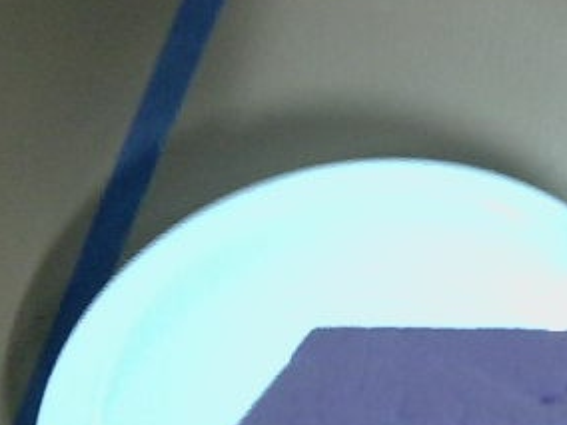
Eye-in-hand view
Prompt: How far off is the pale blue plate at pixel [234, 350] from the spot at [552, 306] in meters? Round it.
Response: 0.10m

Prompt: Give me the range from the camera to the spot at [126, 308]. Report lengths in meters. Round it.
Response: The camera is 0.28m from the spot at [126, 308].

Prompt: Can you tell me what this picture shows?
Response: A pale, round plate sits on a grey-brown surface with a dark blue strip running across it, and a flat purple shape covers part of the plate at the bottom.

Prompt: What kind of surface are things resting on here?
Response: A plain grey-brown surface

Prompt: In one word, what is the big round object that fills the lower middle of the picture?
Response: Plate

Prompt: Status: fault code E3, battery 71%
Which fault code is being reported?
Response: Fault code E3

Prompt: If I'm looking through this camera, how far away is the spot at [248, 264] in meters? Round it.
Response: The camera is 0.28m from the spot at [248, 264].

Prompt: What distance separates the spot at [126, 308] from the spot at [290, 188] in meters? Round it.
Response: About 0.06m.

